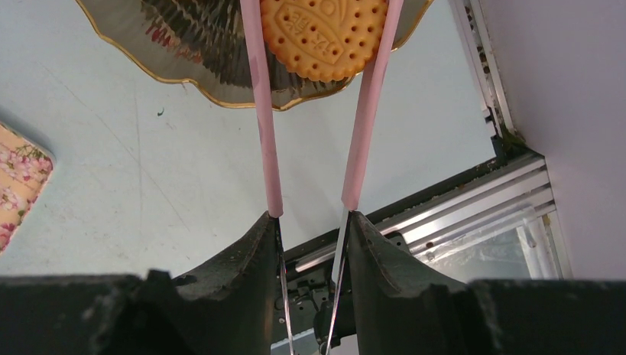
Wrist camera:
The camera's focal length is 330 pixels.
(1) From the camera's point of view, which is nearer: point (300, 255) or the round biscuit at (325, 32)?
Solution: round biscuit at (325, 32)
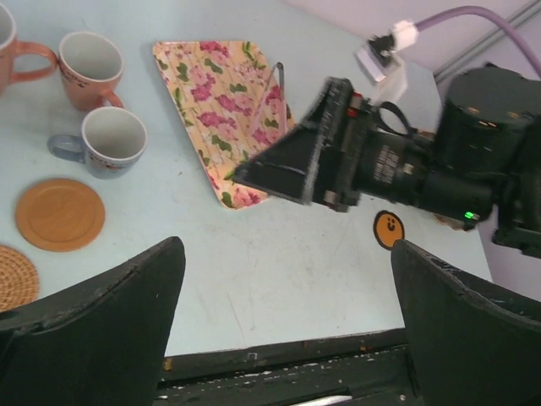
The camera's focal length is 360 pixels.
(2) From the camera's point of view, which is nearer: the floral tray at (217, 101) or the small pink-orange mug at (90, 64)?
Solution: small pink-orange mug
